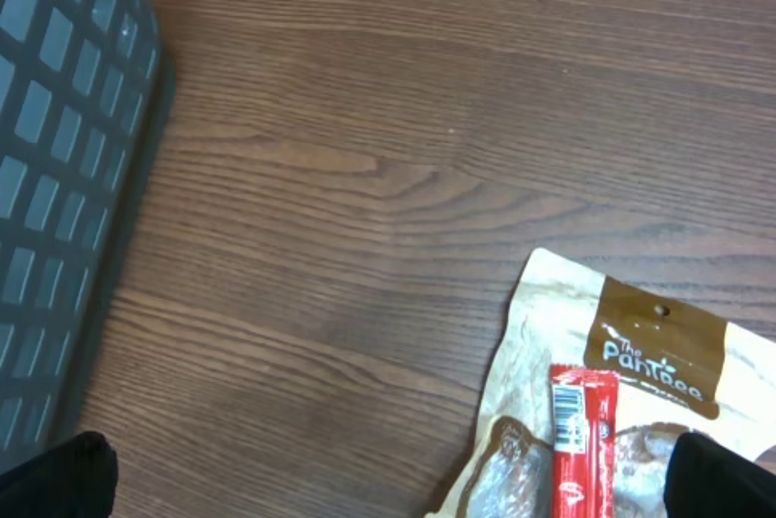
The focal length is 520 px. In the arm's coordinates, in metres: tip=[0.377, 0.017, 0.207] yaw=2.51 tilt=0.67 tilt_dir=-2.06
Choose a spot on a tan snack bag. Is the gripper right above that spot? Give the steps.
Tan snack bag: pixel (711, 380)
Spot straight below the gripper: (425, 413)
Offset right in the picture ≈ 0.150 m
Offset up in the picture ≈ 0.019 m
Picture right, in the arm's axes = (cos(yaw), sin(yaw)) = (cos(2.51), sin(2.51)) = (-0.807, 0.590)
Picture up, in the arm's axes = (-sin(yaw), cos(yaw)) = (-0.590, -0.807)
Move = offset right * picture right + offset up * picture up = 0.150 * (-0.807, 0.590) + 0.019 * (-0.590, -0.807) = (-0.132, 0.073) m
New position = tip + move = (0.377, 0.017) + (-0.132, 0.073) = (0.245, 0.090) m
Distance to move = sqrt((-0.132)^2 + 0.073^2) = 0.151 m
Lined up (within 0.02 m)? 0.151 >= 0.02, so no
